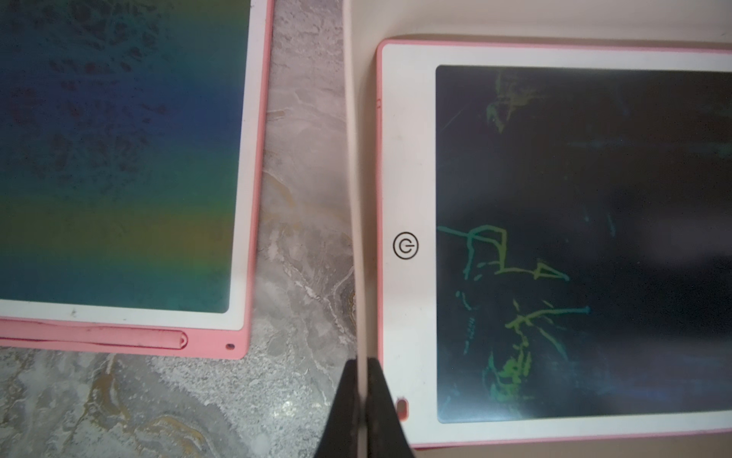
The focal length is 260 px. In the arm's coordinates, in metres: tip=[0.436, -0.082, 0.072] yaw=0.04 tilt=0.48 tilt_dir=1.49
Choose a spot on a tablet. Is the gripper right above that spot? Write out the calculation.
Tablet: at (555, 156)
Where the gripper would land: (357, 317)
Error right in the image ≈ 0.101 m
Error up in the image ≈ 0.083 m
Image right, in the arm's axes = (cos(yaw), sin(yaw)) = (cos(0.04), sin(0.04)) = (0.999, 0.040)
Image up, in the arm's axes = (-sin(yaw), cos(yaw)) = (-0.040, 0.999)
Move = error right * image right + error up * image up = 0.101 * (0.999, 0.040) + 0.083 * (-0.040, 0.999) = (0.098, 0.087) m
New position = tip + move = (0.436, -0.082) + (0.098, 0.087) = (0.534, 0.005) m
Length of the move = sqrt(0.098^2 + 0.087^2) = 0.131 m
Lined up (within 0.02 m)? 0.131 >= 0.02, so no
